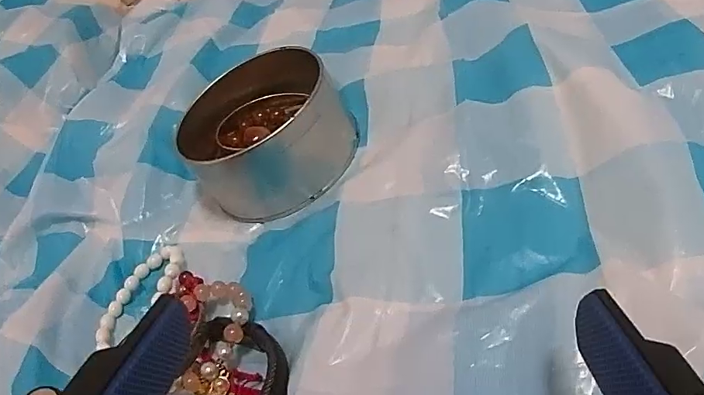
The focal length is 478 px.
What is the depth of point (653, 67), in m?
0.236
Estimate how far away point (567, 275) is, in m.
0.169
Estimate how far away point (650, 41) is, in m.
0.255
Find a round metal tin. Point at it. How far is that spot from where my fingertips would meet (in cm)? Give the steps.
Where the fingertips would meet: at (387, 297), depth ~ 12.9 cm
Round metal tin: at (269, 144), depth ~ 23.0 cm
Forward = object depth - fingertip depth = 23.0 - 12.9 = 10.1 cm
Right of the fingertips ~ -5.7 cm
Down from the fingertips ~ -4.7 cm
Total distance = sqrt(forward**2 + right**2 + down**2) = sqrt(10.1**2 + (-5.7)**2 + (-4.7)**2) = 12.5 cm
